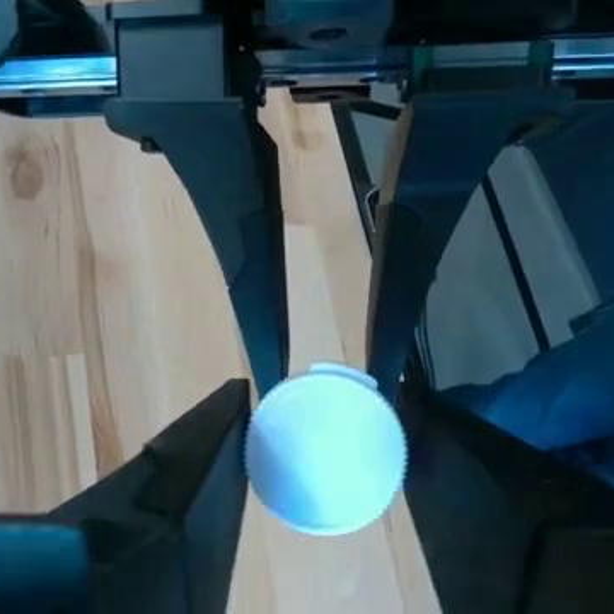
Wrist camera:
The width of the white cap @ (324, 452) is 1.0 inches.
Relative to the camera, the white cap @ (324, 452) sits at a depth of 3.5 inches.
